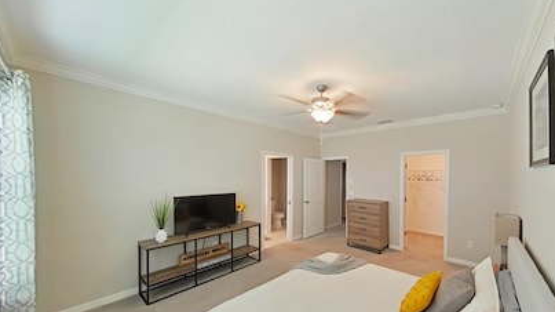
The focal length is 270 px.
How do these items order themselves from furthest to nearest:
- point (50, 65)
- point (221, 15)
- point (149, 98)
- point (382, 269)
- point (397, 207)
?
point (397, 207) → point (149, 98) → point (50, 65) → point (382, 269) → point (221, 15)

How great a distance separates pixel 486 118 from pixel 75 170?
5.24 m

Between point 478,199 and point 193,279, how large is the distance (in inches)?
169

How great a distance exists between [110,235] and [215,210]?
124 cm

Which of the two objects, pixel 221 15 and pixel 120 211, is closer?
pixel 221 15

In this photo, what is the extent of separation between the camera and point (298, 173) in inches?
223

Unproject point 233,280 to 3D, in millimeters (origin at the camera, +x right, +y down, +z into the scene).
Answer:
(-512, 1663, 3579)

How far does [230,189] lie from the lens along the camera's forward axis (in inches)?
176

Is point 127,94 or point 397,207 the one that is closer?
point 127,94

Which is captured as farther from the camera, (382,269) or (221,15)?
(382,269)

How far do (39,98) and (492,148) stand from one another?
5434 millimetres

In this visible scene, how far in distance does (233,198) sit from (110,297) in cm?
184

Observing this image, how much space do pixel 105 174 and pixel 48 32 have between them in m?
1.47

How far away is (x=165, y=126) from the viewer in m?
3.78

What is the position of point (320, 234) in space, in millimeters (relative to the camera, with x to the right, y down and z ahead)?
(1061, 1801, 5918)

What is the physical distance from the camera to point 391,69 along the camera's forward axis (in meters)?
2.44

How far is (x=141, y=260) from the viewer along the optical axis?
134 inches

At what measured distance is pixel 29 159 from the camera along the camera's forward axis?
2.39m

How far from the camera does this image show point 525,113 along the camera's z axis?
2085 millimetres

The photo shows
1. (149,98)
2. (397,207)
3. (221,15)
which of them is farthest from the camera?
(397,207)

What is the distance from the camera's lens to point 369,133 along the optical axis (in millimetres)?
5147

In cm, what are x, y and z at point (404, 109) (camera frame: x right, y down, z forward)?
(194, -67, 381)

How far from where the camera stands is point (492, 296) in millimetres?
1367
